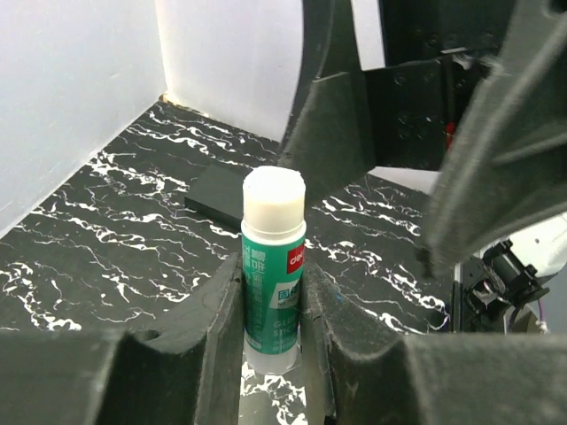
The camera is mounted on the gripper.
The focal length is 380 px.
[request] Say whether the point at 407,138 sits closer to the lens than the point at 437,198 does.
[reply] no
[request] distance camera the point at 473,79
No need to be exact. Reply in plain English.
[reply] From the viewpoint of this photo, the point at 473,79 is 0.16 meters away.
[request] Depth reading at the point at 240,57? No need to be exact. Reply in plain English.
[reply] The camera's distance to the point at 240,57 comes out to 0.80 meters.
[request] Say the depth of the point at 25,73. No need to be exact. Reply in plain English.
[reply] The range from the camera to the point at 25,73 is 0.55 meters.
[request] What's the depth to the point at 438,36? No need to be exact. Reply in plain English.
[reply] By my estimate, the point at 438,36 is 0.16 meters from the camera.
